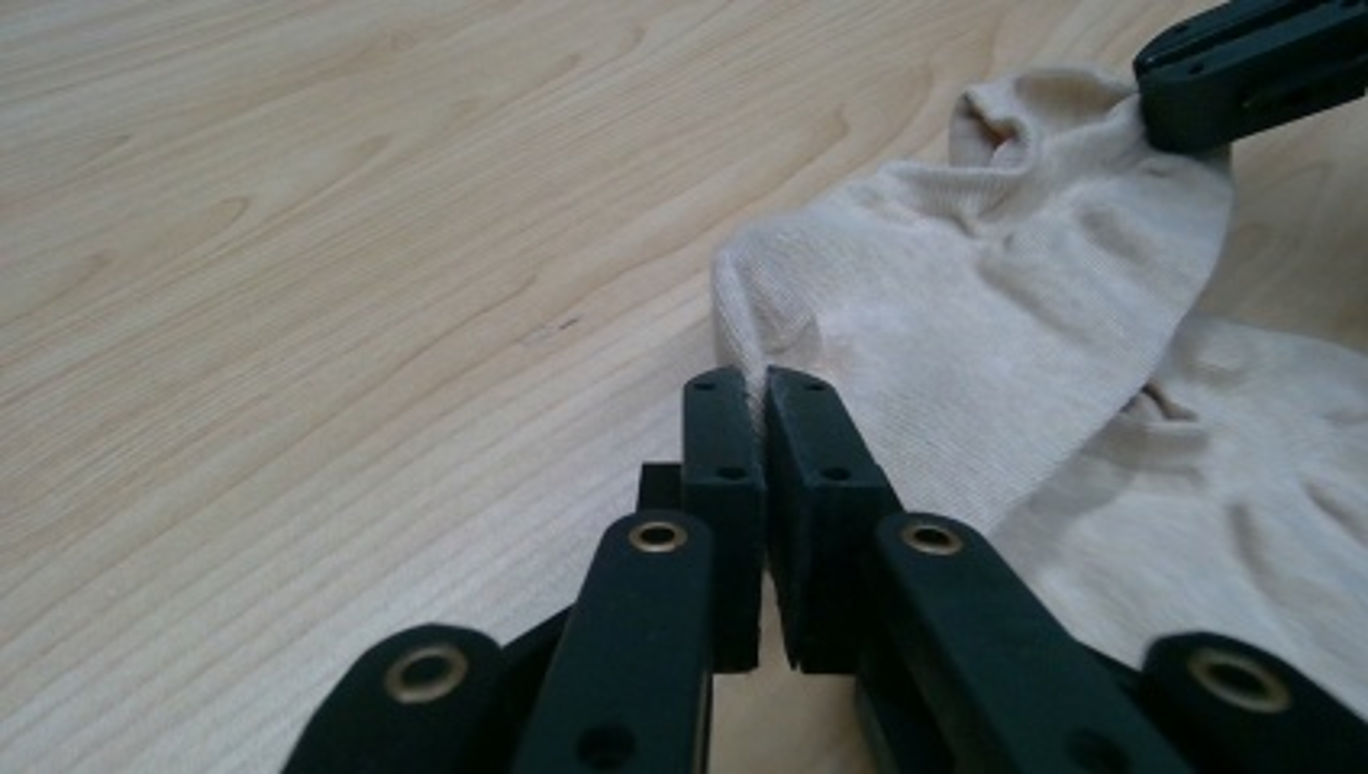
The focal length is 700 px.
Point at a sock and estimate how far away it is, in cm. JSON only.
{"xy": [975, 285], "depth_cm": 15.7}
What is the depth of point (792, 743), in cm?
12.9
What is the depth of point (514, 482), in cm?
16.1
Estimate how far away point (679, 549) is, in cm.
7.0
